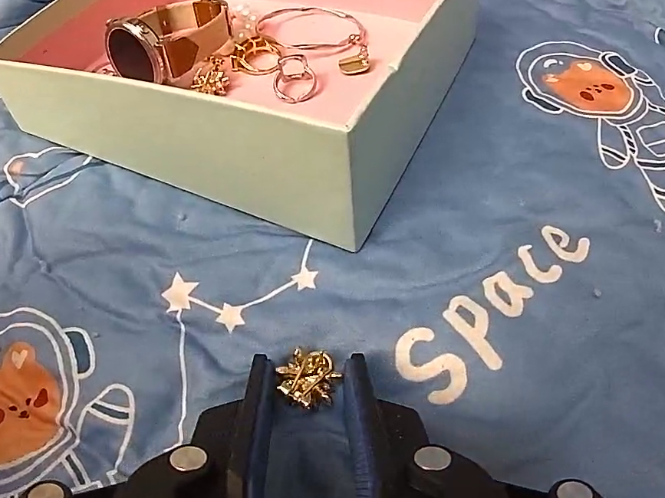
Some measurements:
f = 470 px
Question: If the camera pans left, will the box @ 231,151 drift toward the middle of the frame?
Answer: yes

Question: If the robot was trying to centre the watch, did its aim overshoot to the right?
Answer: yes

